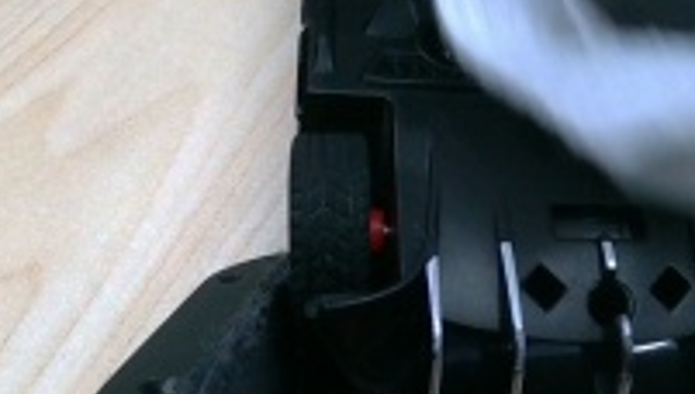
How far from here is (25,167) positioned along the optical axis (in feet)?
0.471

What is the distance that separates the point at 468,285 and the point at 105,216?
0.082 m

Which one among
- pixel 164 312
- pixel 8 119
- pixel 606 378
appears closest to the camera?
pixel 606 378

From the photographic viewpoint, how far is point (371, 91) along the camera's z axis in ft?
0.279

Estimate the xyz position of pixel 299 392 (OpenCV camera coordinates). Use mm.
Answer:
(-5, 22, 85)

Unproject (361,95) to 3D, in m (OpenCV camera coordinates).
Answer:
(0.002, -0.011, 0.085)

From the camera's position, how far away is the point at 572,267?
72 millimetres

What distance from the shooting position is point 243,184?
0.135m

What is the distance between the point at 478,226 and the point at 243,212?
0.065 m

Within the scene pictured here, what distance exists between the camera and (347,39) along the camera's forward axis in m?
0.090

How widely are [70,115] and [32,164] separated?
0.011 meters

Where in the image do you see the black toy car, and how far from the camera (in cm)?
(568,305), 7.0 cm

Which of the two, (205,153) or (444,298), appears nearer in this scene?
(444,298)

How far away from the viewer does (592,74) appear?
76 mm

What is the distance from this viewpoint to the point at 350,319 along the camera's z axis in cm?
7.4

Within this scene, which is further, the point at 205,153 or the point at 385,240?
the point at 205,153

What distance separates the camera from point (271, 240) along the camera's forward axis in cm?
12.8
